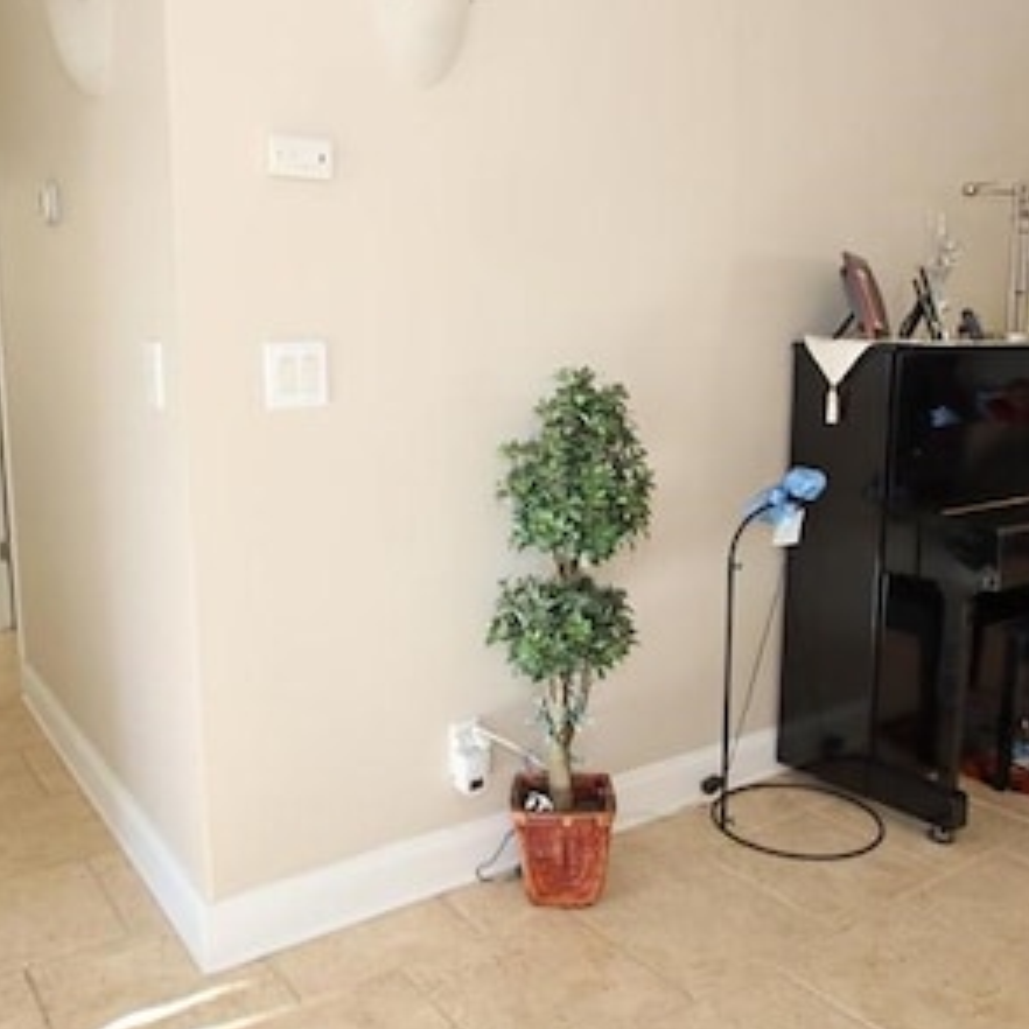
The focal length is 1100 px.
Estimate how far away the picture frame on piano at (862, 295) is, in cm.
266.2
